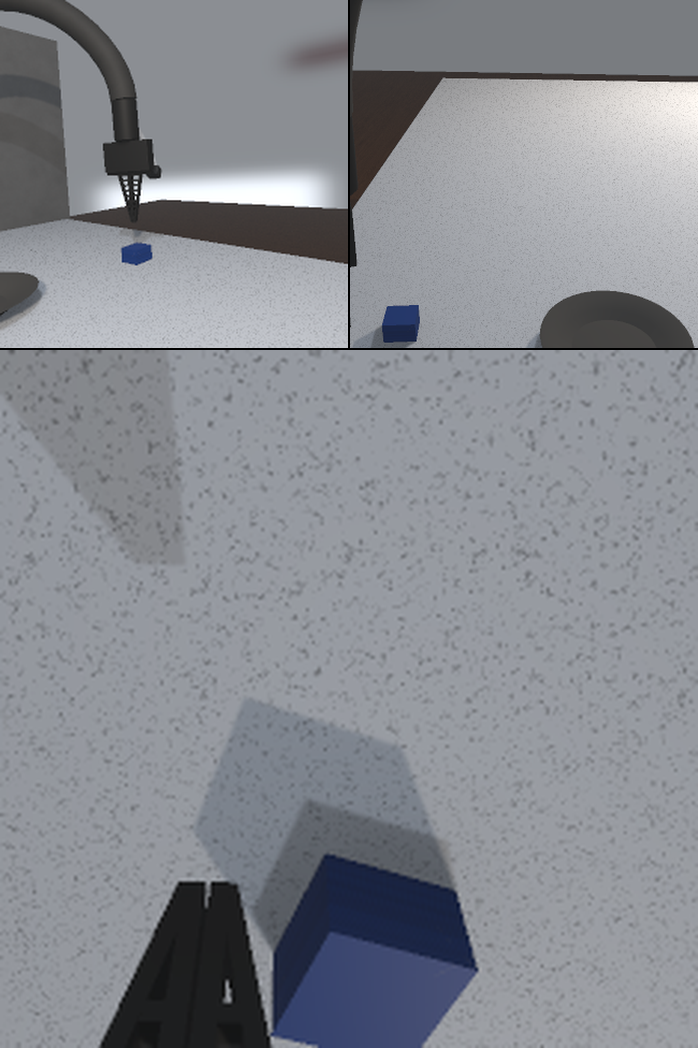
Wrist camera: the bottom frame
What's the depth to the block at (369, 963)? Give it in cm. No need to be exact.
16 cm
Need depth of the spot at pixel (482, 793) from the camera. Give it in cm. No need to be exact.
17 cm
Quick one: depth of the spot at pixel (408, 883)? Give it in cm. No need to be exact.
18 cm
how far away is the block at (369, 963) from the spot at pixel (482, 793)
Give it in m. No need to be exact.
0.05 m
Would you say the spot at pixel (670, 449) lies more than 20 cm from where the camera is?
no
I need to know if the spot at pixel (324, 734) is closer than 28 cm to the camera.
yes
